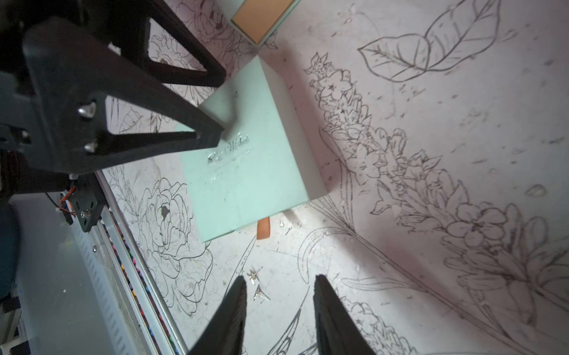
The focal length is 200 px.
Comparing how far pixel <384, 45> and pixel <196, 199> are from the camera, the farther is pixel <196, 199>.
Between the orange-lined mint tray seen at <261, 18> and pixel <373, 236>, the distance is 16.1 cm.
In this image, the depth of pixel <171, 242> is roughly 22.2 cm.
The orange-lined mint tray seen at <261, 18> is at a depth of 14.6 cm.
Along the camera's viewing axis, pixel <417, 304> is 11.5 cm out.
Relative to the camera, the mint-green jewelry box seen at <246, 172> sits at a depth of 12.9 cm.
